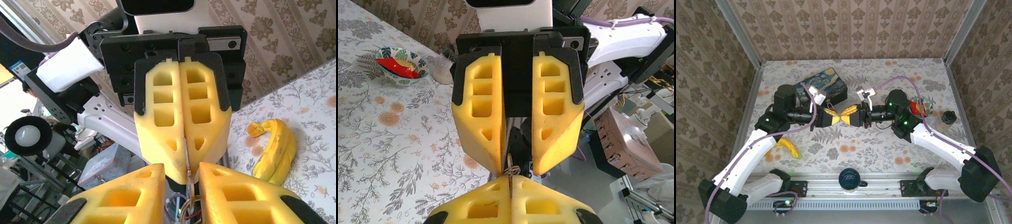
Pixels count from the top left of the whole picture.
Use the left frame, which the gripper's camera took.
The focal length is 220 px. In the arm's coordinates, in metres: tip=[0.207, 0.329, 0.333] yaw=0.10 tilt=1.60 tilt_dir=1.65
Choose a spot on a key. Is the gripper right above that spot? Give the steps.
Key: at (188, 157)
Going straight down, the gripper lands at: (185, 176)
Offset right in the picture ~ 0.003 m
Offset up in the picture ~ 0.009 m
Picture right, in the arm's axes = (cos(yaw), sin(yaw)) = (cos(0.10), sin(0.10)) = (0.995, 0.100)
Picture up, in the arm's axes = (-sin(yaw), cos(yaw)) = (-0.100, 0.995)
Move = offset right * picture right + offset up * picture up = 0.003 * (0.995, 0.100) + 0.009 * (-0.100, 0.995) = (0.002, 0.009) m
New position = tip + move = (0.207, 0.329) + (0.002, 0.009) = (0.209, 0.338) m
Distance to move = sqrt(0.002**2 + 0.009**2) = 0.009 m
Lined up (within 0.02 m)? 0.009 < 0.02, so yes
